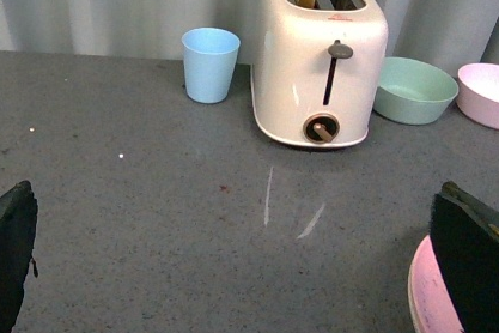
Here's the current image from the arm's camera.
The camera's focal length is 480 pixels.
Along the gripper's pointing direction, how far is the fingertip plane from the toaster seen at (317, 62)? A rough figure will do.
15 in
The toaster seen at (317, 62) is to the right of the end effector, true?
yes
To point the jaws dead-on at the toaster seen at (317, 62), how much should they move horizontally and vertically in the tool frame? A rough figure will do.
right 5 in, down 6 in
